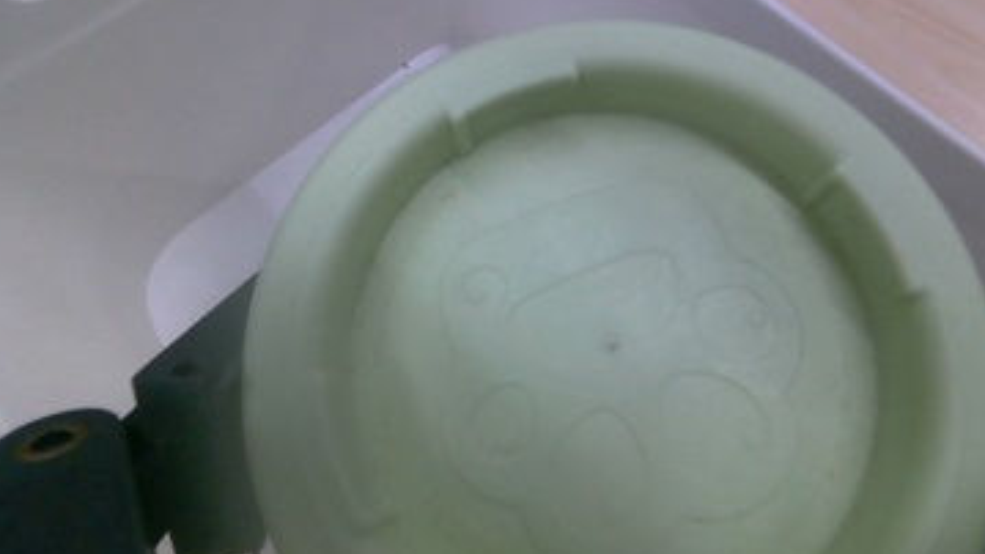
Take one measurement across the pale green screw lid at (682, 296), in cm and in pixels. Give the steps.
Real size ≈ 7.9 cm
Edge pixels: (256, 296), (983, 296)
Apparent size = 983 - 256 = 727 px
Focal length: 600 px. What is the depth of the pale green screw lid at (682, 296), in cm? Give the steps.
Distance = focal length * real size / apparent size = 600 * 7.9 / 727 = 6.5 cm
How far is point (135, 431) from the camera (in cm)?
6.3
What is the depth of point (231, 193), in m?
0.217
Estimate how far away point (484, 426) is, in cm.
6.4
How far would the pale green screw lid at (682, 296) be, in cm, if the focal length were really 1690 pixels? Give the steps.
Distance = focal length * real size / apparent size = 1690 * 7.9 / 727 = 18.4 cm
